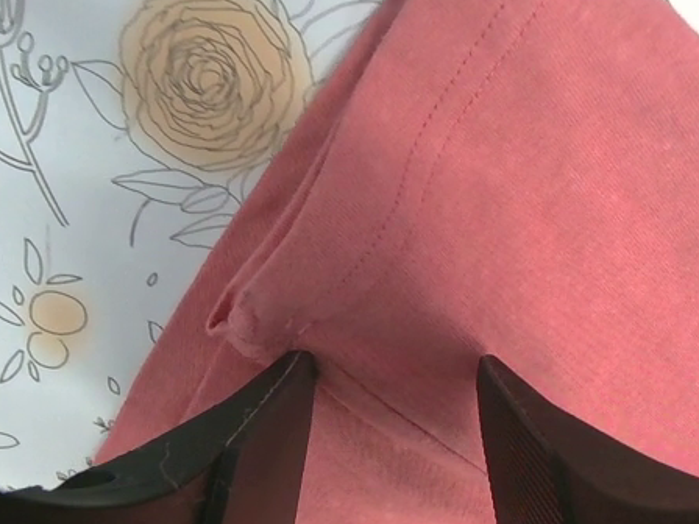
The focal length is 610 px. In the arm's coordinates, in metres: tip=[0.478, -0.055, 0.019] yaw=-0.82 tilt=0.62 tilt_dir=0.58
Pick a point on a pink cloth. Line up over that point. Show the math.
Pink cloth: at (534, 178)
Going straight down, the gripper lands at: (389, 368)
Offset right in the image ~ 0.032 m
Offset up in the image ~ 0.046 m
Image right, in the arm's axes = (cos(yaw), sin(yaw)) = (cos(-0.82), sin(-0.82)) = (0.682, -0.731)
Image up, in the arm's axes = (-sin(yaw), cos(yaw)) = (0.731, 0.682)
Move = offset right * image right + offset up * image up = 0.032 * (0.682, -0.731) + 0.046 * (0.731, 0.682) = (0.055, 0.008) m
New position = tip + move = (0.478, -0.055) + (0.055, 0.008) = (0.533, -0.047) m
Distance to move = sqrt(0.055**2 + 0.008**2) = 0.056 m
Lined up before moving (within 0.02 m)? 0.056 >= 0.02, so no
